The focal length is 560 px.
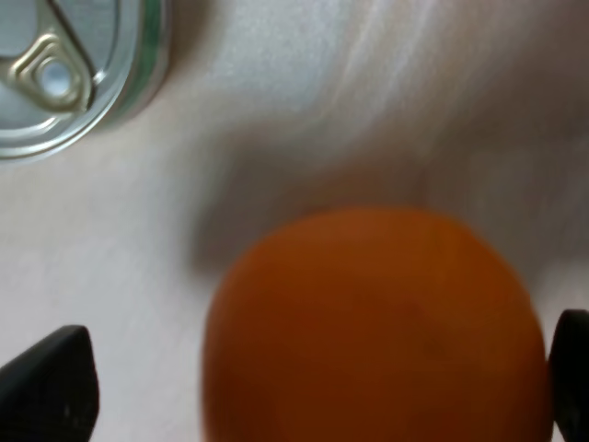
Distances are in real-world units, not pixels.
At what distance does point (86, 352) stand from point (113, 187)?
5.5cm

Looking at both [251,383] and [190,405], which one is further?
[190,405]

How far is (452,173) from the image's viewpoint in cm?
15.6

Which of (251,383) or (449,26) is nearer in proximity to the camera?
(251,383)

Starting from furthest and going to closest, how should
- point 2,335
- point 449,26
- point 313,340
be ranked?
point 2,335 > point 449,26 > point 313,340

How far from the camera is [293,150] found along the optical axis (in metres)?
0.156

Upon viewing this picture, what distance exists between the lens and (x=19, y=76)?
0.119 m

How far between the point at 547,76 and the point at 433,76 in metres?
0.030

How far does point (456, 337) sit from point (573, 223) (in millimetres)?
77

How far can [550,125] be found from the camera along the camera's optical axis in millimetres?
152

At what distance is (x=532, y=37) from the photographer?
148mm

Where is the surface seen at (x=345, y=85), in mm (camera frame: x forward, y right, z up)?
(151, 12, 38)

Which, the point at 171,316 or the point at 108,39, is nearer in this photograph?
the point at 108,39

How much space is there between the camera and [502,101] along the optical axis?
151mm

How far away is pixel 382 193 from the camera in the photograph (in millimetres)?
158

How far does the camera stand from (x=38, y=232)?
163 mm

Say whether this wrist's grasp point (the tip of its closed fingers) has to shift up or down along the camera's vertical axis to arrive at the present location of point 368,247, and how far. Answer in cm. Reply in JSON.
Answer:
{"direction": "up", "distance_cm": 2.6}

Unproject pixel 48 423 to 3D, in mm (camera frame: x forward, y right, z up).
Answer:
(105, -47, -37)

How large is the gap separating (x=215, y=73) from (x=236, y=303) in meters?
0.072

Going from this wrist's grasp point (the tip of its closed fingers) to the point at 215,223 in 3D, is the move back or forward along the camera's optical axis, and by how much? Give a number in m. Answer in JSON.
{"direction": "forward", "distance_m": 0.037}

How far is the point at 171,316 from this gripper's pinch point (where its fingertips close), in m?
0.061

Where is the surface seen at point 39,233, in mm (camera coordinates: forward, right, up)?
(163, -76, -3)

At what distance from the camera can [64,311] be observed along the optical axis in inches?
6.62

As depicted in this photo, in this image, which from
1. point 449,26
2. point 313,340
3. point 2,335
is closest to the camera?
point 313,340

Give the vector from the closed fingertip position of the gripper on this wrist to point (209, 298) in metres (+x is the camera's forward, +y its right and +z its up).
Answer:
(0.043, -0.030, 0.008)

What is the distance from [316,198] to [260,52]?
4.2cm
